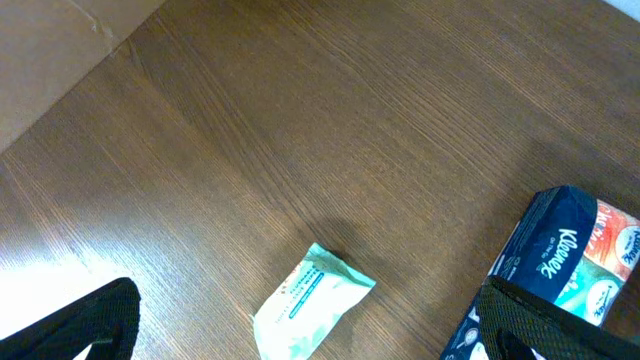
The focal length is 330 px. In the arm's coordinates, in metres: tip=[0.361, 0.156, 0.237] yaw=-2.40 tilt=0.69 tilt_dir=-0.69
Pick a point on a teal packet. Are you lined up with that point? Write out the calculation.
Teal packet: pixel (323, 288)
Spot straight below the gripper: (343, 268)
Gap right in the picture ≈ -0.018 m
Gap up in the picture ≈ -0.017 m
Picture right, in the arm's axes = (cos(yaw), sin(yaw)) = (cos(-2.40), sin(-2.40)) = (-0.737, -0.675)
Picture up, in the arm's axes = (-sin(yaw), cos(yaw)) = (0.675, -0.737)
Move = gap right × picture right + gap up × picture up = -0.018 × (-0.737, -0.675) + (-0.017) × (0.675, -0.737) = (0.002, 0.025) m
Goal = tip + move = (0.361, 0.156) + (0.002, 0.025) = (0.363, 0.181) m
Distance to move = √(0.002² + 0.025²) = 0.025 m
Lined up (within 0.02 m)? 0.025 ≥ 0.02, so no
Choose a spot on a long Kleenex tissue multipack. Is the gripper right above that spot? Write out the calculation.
Long Kleenex tissue multipack: pixel (567, 258)
Spot straight below the gripper: (343, 268)
Gap right in the picture ≈ 0.180 m
Gap up in the picture ≈ 0.010 m
Picture right, in the arm's axes = (cos(yaw), sin(yaw)) = (cos(-2.40), sin(-2.40)) = (-0.737, -0.675)
Picture up, in the arm's axes = (-sin(yaw), cos(yaw)) = (0.675, -0.737)
Move = gap right × picture right + gap up × picture up = 0.180 × (-0.737, -0.675) + 0.010 × (0.675, -0.737) = (-0.126, -0.129) m
Goal = tip + move = (0.361, 0.156) + (-0.126, -0.129) = (0.235, 0.027) m
Distance to move = √((-0.126)² + (-0.129)²) = 0.180 m
Lined up (within 0.02 m)? 0.180 ≥ 0.02, so no
